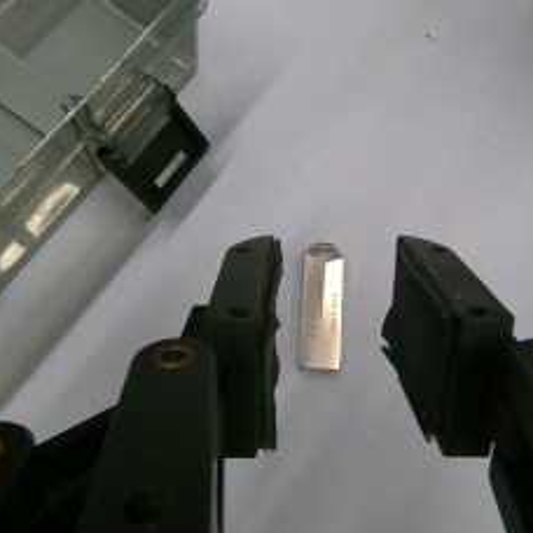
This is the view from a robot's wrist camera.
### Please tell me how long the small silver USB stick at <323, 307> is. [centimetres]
Roughly 3.9 centimetres.

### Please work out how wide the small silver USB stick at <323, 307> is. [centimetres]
Roughly 1.2 centimetres.

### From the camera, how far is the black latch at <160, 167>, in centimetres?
Roughly 14.5 centimetres.

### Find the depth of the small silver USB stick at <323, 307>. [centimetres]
Roughly 15.6 centimetres.

